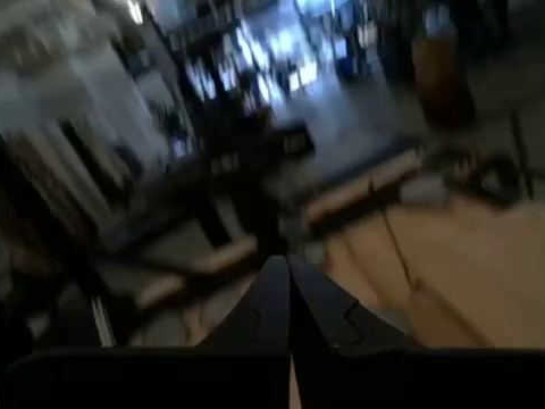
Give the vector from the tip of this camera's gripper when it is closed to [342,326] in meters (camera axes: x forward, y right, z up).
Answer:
(-0.046, 0.008, -0.002)

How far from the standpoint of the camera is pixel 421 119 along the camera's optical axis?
3.48 m

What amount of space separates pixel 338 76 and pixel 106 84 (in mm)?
2561

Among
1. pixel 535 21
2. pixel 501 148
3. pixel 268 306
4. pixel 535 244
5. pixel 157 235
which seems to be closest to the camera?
pixel 268 306

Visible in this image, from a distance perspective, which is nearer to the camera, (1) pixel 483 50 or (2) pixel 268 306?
(2) pixel 268 306

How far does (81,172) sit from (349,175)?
2.83 m

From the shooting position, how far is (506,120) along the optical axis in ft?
9.26

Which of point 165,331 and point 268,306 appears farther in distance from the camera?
point 165,331

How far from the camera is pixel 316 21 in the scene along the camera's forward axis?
401.5cm

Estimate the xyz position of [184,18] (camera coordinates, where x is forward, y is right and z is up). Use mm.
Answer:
(3777, -920, 1933)

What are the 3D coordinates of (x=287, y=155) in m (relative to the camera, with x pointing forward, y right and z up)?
(0.576, 0.023, 0.076)

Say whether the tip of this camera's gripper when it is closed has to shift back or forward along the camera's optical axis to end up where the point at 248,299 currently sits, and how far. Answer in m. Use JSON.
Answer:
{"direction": "back", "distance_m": 0.036}

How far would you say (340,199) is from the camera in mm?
876

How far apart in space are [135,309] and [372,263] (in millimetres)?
530

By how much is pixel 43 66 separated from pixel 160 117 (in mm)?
1290

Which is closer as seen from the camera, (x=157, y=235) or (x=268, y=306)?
(x=268, y=306)

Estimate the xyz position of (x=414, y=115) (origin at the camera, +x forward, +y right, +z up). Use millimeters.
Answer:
(3602, 1360, 853)

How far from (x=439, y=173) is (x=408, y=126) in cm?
298.9

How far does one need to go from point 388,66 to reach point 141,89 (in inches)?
108.77

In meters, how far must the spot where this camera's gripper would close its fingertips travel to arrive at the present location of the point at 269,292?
0.03

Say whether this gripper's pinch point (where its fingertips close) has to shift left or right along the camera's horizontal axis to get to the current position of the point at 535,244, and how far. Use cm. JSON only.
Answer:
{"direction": "right", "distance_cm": 30.7}

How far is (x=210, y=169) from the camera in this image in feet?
1.79

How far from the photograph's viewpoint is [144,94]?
12.883 ft

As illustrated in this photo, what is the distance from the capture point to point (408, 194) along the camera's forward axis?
73.3 cm

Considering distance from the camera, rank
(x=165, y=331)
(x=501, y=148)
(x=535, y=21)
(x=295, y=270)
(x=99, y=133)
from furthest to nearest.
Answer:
(x=535, y=21)
(x=99, y=133)
(x=501, y=148)
(x=165, y=331)
(x=295, y=270)

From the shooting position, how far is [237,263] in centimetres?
80.0

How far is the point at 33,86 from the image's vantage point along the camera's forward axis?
3.70 metres
